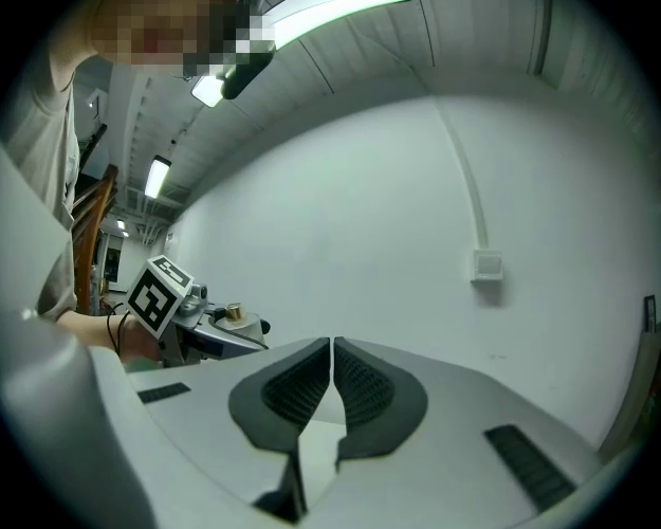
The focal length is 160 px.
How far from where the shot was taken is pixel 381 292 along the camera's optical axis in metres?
0.48

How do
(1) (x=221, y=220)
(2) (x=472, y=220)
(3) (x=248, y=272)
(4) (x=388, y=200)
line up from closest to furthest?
(2) (x=472, y=220), (4) (x=388, y=200), (3) (x=248, y=272), (1) (x=221, y=220)

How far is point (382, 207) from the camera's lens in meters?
0.52

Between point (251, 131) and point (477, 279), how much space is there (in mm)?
1844

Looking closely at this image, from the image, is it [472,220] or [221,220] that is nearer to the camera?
[472,220]

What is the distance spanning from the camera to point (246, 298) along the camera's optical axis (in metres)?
0.77

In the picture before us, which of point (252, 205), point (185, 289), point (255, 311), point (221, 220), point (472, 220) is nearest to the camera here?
point (185, 289)

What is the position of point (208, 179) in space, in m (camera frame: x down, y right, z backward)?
(-0.994, -1.427, -1.465)

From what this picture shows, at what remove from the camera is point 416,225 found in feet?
1.52

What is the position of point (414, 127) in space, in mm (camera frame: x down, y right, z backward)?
(-571, 352, -498)

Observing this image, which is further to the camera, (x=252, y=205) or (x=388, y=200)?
(x=252, y=205)

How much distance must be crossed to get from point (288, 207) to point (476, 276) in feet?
2.52

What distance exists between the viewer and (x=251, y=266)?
0.79 m

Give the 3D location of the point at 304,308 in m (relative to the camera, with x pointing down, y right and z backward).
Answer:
(0.170, -0.102, -0.602)

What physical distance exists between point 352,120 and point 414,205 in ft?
1.97

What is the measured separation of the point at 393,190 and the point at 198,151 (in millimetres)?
2058

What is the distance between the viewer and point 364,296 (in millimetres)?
506

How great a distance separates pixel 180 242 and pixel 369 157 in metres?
2.30

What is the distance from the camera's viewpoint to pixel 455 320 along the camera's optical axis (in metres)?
0.37

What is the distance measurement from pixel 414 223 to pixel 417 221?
0.041ft

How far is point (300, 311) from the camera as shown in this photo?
606 millimetres

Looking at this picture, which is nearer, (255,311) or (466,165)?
(466,165)

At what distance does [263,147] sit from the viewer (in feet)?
3.21
